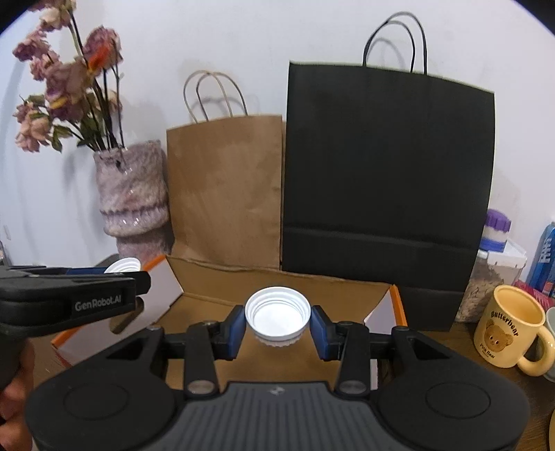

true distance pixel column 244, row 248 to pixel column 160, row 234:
6.9 inches
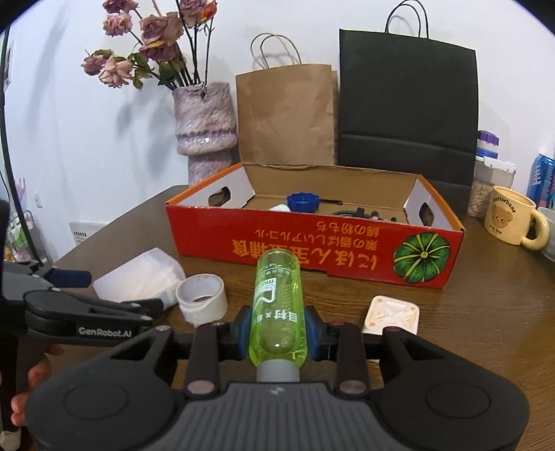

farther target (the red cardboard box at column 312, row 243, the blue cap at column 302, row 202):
the blue cap
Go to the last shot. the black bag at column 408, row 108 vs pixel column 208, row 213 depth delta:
2.8 inches
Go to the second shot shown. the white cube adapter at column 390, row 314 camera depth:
6.8 inches
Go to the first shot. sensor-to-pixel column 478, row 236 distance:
9.7 inches
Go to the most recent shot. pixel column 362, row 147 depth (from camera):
15.7 inches
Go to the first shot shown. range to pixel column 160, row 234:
16.9 inches
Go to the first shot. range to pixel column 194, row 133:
13.9 inches
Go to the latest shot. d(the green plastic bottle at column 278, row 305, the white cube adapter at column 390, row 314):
3.7 inches
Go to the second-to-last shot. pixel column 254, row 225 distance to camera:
14.2 inches
